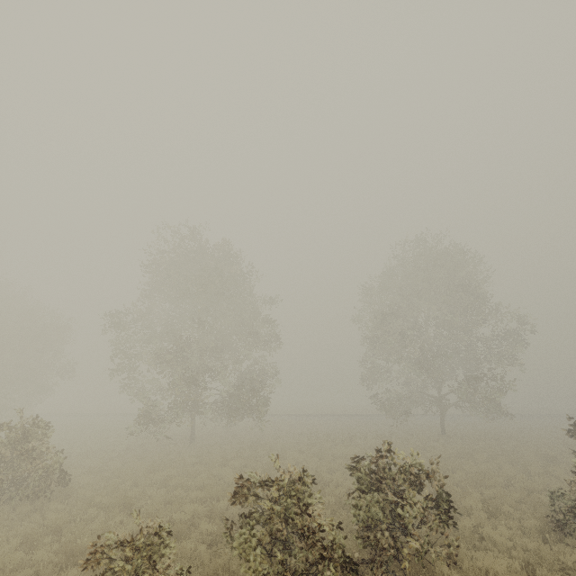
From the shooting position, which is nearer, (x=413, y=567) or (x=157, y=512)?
(x=413, y=567)

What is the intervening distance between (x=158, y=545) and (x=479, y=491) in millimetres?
13754

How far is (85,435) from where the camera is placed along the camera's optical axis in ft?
87.1

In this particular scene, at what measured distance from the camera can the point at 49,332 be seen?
31.0 meters

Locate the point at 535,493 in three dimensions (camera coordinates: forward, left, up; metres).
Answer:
(12.45, -10.68, -8.89)

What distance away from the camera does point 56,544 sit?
8.49 m

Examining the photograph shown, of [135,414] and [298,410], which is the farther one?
[298,410]

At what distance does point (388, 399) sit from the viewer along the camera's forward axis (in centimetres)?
2823

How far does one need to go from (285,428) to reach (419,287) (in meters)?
19.9

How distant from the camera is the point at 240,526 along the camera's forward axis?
6.14 m

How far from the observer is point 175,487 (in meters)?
13.3

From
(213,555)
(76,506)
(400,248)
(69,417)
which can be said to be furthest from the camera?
(69,417)

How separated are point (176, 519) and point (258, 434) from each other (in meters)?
17.7

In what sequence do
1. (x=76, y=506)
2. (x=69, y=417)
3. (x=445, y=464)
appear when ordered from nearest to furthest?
(x=76, y=506), (x=445, y=464), (x=69, y=417)

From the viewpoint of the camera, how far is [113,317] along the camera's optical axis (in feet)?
76.4

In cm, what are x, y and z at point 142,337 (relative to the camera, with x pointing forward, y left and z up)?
(2341, 1181, -406)

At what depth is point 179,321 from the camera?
25797 millimetres

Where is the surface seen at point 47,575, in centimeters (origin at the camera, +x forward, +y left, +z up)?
(735, 615, -734)

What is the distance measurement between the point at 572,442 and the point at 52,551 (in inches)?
1366

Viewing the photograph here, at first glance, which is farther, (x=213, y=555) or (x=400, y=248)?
(x=400, y=248)
